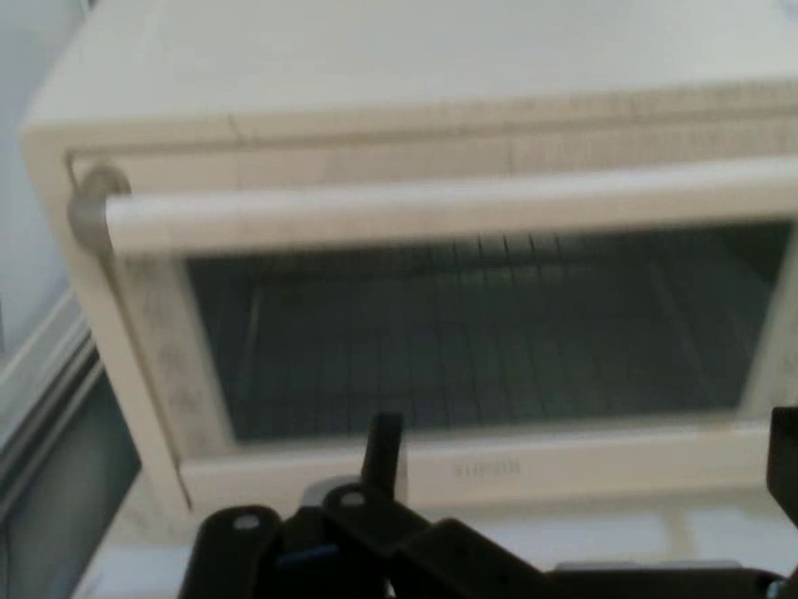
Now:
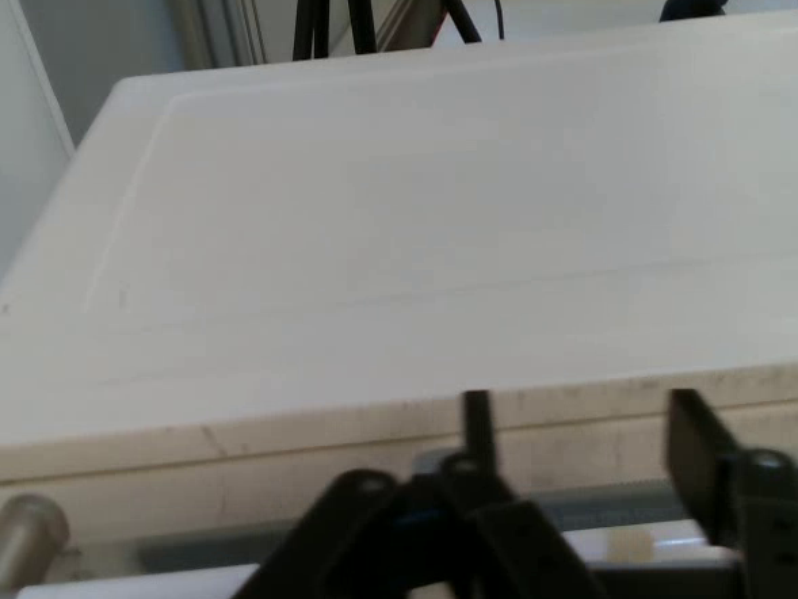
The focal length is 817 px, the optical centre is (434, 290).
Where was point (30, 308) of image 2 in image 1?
[99, 52]
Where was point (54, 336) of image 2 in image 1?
[119, 67]
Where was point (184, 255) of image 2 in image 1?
[210, 28]
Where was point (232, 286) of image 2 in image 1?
[246, 45]
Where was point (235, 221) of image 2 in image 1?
[247, 10]
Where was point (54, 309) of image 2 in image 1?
[117, 53]
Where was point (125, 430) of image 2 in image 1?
[175, 113]
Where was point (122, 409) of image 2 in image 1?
[172, 103]
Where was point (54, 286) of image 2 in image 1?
[115, 41]
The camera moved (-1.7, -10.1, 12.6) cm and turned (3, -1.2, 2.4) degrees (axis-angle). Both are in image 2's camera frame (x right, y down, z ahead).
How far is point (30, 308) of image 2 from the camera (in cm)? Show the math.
In image 1: (99, 52)
Lens distortion: small
With the camera's turn undone = (99, 52) rotated by (-3, 1.2, -2.4) degrees = (115, 113)
Shift in y = 113 - 308 = -195 px
Pixels from centre = 113 - 290 = -177 px
Depth = (focal length * move down - pixels from centre * move ahead) / shift = (817 * (-10.1) - (-177) * 12.6) / (-195) = (-8251.7 - (-2230.2)) / (-195) = -6021.5 / (-195) = 30.9 cm
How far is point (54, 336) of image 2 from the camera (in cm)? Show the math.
In image 1: (119, 67)
Lens distortion: small
With the camera's turn undone = (119, 67) rotated by (-3, 1.2, -2.4) degrees = (134, 127)
Shift in y = 127 - 336 = -209 px
Pixels from centre = 127 - 290 = -163 px
Depth = (focal length * move down - pixels from centre * move ahead) / shift = (817 * (-10.1) - (-163) * 12.6) / (-209) = (-8251.7 - (-2053.8)) / (-209) = -6197.9 / (-209) = 29.7 cm
